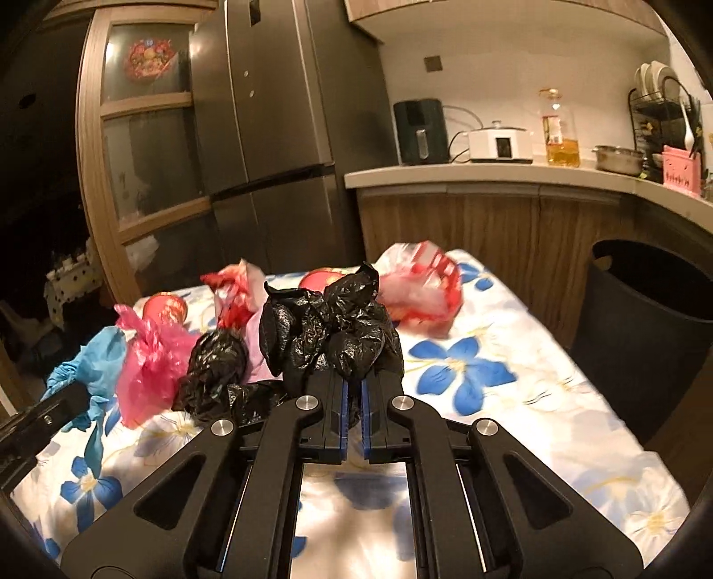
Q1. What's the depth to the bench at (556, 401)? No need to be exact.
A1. 16 cm.

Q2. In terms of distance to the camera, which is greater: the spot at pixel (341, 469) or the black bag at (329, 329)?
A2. The spot at pixel (341, 469).

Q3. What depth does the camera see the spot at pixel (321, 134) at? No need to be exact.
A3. 76 cm.

